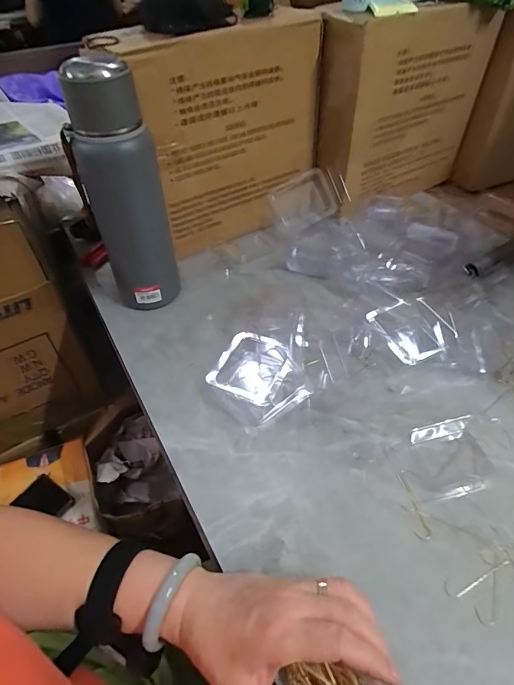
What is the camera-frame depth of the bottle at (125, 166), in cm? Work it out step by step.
Edge pixels: (79, 55), (160, 308)
Actual size across the line of sight ≈ 30.6 cm
Size in the image = √((160 - 79)² + (308 - 55)²) = 266 px
Focal length ≈ 420 px
Distance from the camera = focal length · actual size / size in the image = 420 · 30.6 / 266 = 48.3 cm
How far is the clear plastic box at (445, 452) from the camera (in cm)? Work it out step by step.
Edge pixels: (411, 472), (484, 452)
Actual size across the line of sight ≈ 7.2 cm
Size in the image = √((484 - 411)² + (472 - 452)²) = 76 px
Distance from the camera = focal length · actual size / size in the image = 420 · 7.2 / 76 = 39.8 cm
